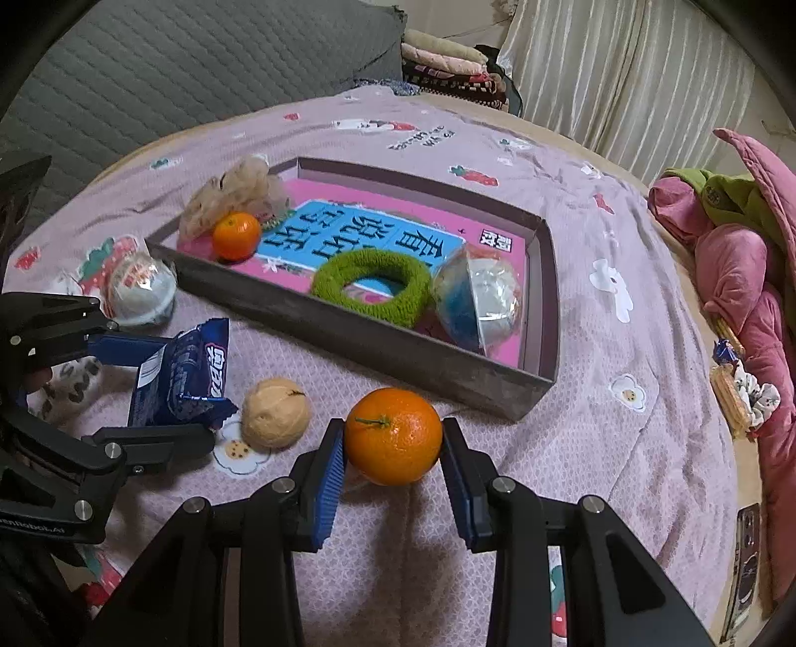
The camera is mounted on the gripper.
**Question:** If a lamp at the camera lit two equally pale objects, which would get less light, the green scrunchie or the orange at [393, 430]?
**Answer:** The green scrunchie

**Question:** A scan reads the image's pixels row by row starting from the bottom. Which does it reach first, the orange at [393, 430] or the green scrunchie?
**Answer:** The orange

